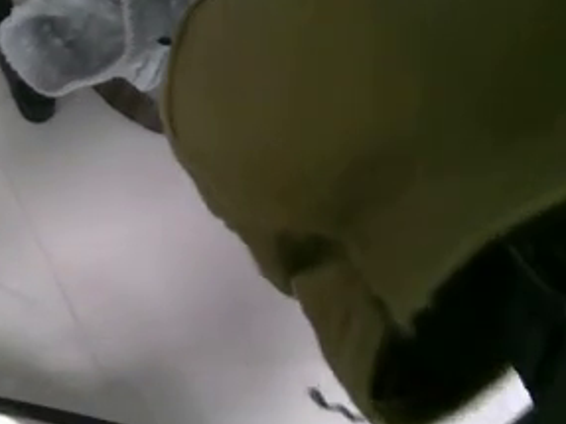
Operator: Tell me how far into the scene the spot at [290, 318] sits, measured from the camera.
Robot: Approx. 84.2 cm
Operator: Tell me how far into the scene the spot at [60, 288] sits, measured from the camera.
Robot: Approx. 68.8 cm
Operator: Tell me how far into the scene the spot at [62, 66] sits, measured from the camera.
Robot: Approx. 40.5 cm
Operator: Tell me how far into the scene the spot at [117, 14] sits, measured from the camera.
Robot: Approx. 35.0 cm
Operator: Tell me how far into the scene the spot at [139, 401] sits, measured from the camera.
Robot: Approx. 70.9 cm
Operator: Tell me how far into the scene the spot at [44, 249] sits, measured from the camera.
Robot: Approx. 68.8 cm
